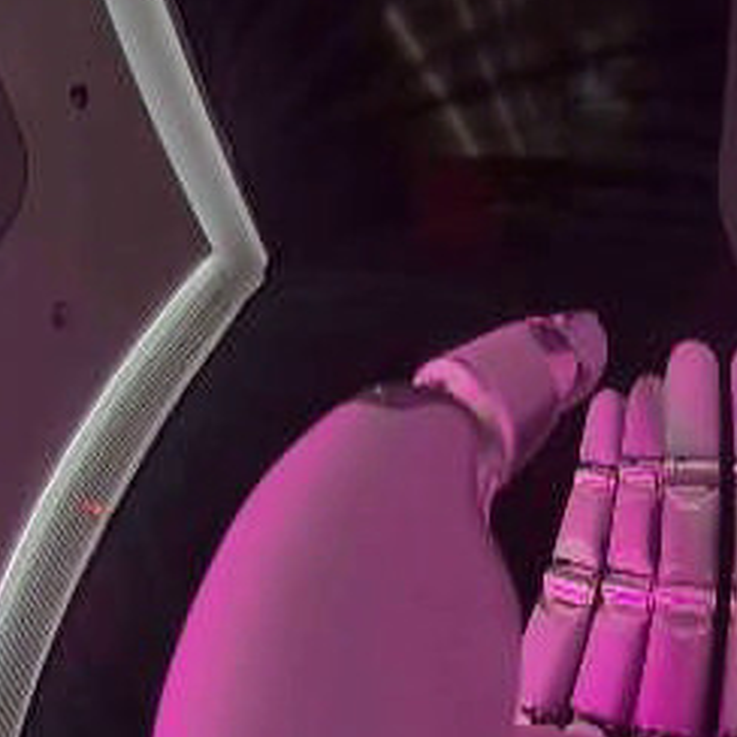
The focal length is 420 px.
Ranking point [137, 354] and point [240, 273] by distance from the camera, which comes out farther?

Point [240, 273]

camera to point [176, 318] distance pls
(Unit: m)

1.44 meters

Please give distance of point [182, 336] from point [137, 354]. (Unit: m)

0.17 meters

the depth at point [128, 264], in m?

1.35 meters

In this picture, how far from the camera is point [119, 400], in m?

1.33 meters

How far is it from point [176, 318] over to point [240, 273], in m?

0.27 meters

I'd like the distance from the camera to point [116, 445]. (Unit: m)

1.32 meters

